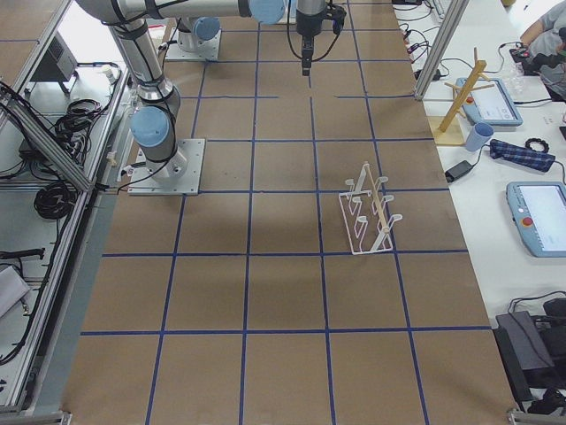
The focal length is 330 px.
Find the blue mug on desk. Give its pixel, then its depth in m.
(480, 134), 1.296 m
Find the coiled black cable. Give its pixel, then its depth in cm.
(51, 202), 193.9 cm
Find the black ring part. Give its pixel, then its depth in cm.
(546, 147), 135.3 cm
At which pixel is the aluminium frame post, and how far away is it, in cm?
(454, 17), 110.3 cm
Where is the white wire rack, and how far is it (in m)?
(369, 222), 1.117 m
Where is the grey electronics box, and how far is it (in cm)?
(59, 64), 220.0 cm
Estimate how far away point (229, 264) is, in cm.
104.6
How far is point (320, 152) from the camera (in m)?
1.261
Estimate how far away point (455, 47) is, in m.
1.700
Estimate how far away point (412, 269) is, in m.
1.031
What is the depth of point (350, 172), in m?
1.219
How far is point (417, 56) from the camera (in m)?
1.655
